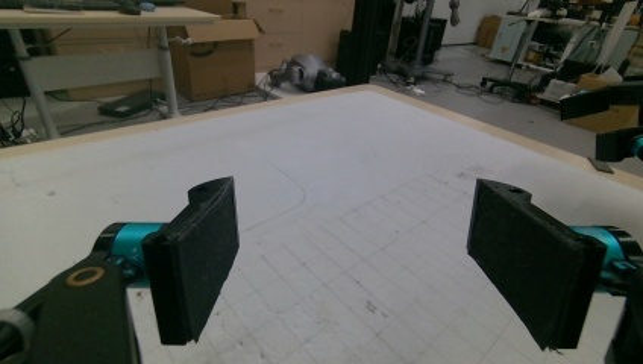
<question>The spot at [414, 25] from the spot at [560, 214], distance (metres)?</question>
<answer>3.80 meters</answer>
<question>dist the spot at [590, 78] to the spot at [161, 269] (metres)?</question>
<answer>3.34 meters</answer>
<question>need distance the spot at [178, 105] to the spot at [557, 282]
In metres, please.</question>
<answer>2.49 meters</answer>
